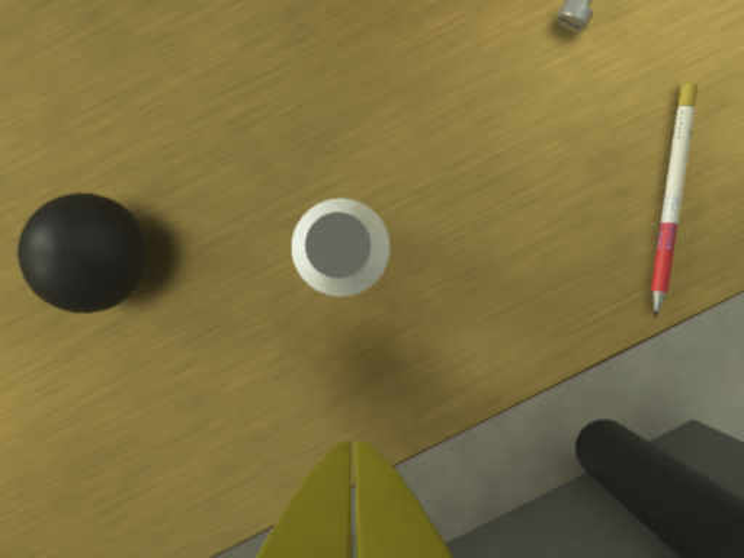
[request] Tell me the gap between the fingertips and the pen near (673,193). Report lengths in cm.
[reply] That's about 30cm.
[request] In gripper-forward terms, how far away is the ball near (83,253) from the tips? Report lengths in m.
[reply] Estimated 0.17m.
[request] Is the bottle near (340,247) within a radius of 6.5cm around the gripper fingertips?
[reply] No
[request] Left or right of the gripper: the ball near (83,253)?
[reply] Left!
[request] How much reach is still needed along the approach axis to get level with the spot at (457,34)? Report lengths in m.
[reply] The spot at (457,34): 0.28m.
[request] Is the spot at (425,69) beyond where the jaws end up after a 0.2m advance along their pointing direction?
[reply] Yes
